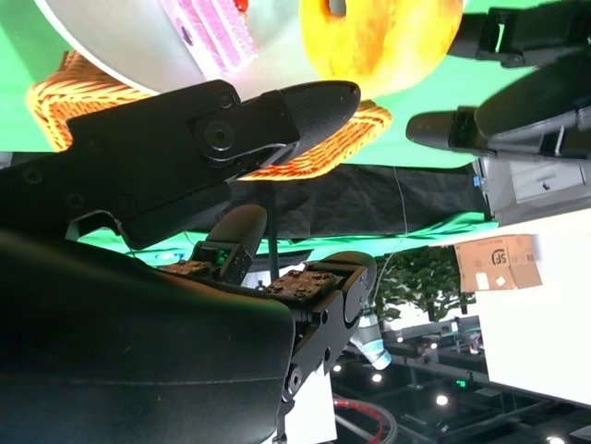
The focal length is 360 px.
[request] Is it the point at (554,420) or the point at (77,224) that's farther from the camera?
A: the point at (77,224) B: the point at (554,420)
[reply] B
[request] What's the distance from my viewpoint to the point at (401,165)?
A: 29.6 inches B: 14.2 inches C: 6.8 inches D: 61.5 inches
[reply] A
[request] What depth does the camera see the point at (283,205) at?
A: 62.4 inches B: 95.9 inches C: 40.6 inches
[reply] C
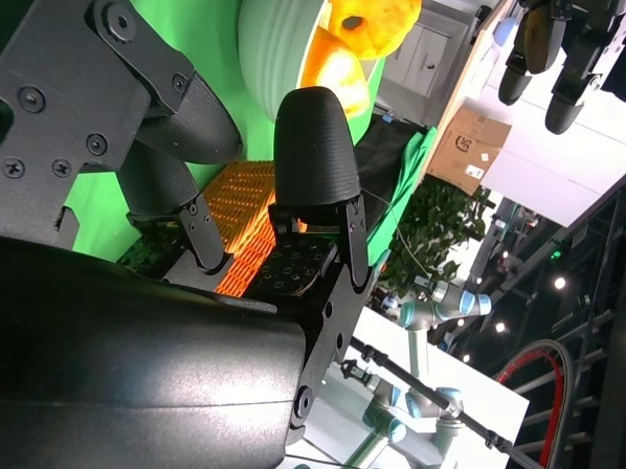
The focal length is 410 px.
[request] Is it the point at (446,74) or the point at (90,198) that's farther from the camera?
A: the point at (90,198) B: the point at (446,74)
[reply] B
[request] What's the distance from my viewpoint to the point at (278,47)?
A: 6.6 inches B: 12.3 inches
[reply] B
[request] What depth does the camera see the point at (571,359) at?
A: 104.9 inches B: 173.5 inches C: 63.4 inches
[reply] B
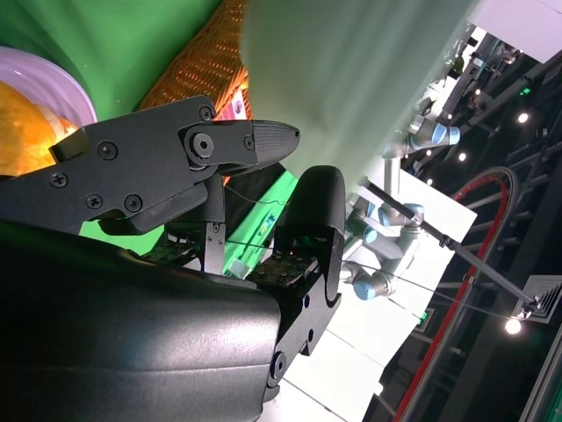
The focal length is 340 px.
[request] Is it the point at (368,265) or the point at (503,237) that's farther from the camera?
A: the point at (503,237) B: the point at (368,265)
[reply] A
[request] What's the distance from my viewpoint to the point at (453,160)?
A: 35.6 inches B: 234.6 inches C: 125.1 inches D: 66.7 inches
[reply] B
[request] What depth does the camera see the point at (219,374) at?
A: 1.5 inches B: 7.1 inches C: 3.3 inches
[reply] C
